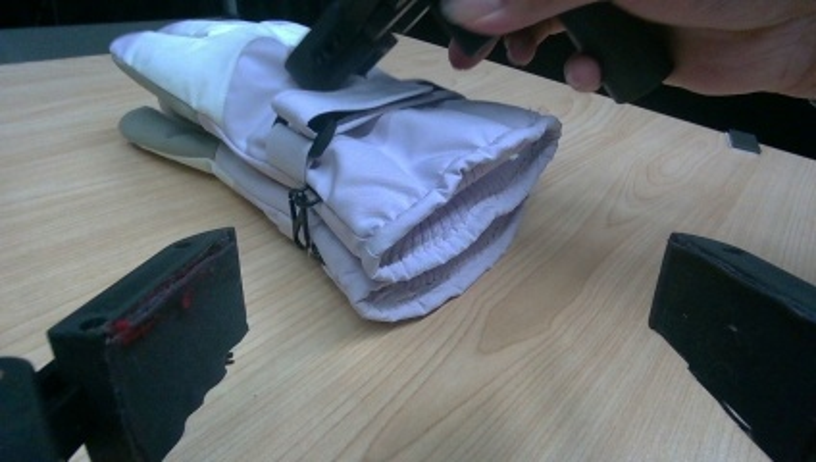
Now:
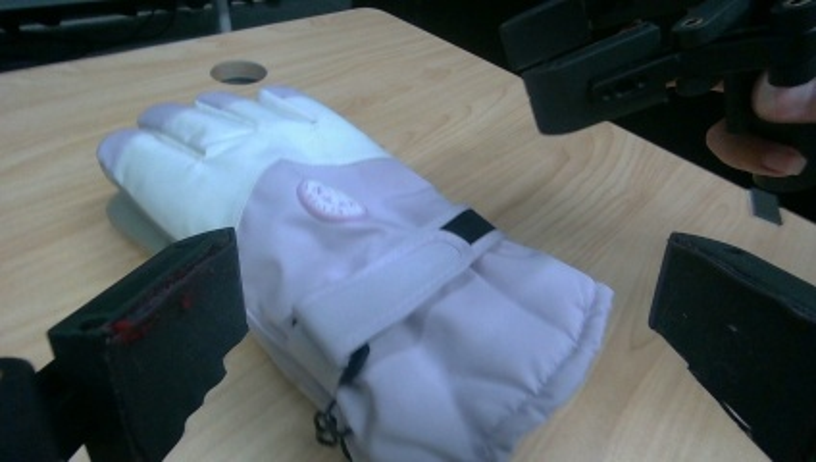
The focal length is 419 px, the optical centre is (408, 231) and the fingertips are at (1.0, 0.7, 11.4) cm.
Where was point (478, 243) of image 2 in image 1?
[438, 92]
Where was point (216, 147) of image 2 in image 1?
[218, 30]
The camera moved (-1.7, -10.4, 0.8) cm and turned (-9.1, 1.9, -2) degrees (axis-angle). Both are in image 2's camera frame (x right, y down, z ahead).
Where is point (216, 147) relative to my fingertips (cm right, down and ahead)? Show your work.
Same point in image 1: (218, 30)
Lens distortion: small
Without the rotation = (218, 30) rotated by (9.1, -1.9, 2) degrees = (190, -72)
Shift in y = -72 − 147 = -219 px
Pixels from centre = -72 − 231 = -303 px
Depth = (focal length × move down − pixels from centre × move ahead) ÷ shift = (419 × (-10.4) − (-303) × 0.8) ÷ (-219) = (-4357.6 − (-242.4)) ÷ (-219) = -4115.2 ÷ (-219) = 18.8 cm
Right of the camera = (x − centre x) × depth ÷ focal length = (216 − 408) × 18.8 ÷ 419 = -8.6 cm
Down from the camera = (y − centre y) × depth ÷ focal length = (147 − 231) × 18.8 ÷ 419 = -3.8 cm
Offset = (right, down, depth) − fingertips = (-8.6, -3.8, 18.8) − (1.0, 0.7, 11.4) = (-9.6, -4.5, 7.4) cm
Between the fingers? no
